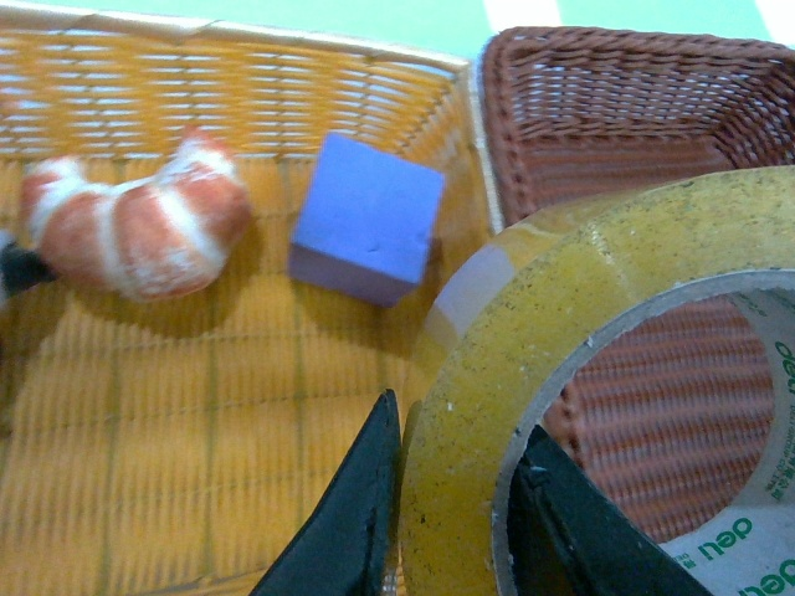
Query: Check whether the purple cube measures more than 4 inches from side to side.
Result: no
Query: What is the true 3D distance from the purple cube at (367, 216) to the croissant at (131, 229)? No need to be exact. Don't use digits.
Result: four inches
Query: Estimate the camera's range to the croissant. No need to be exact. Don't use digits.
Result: eight inches
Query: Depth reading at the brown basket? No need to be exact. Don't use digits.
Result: thirteen inches
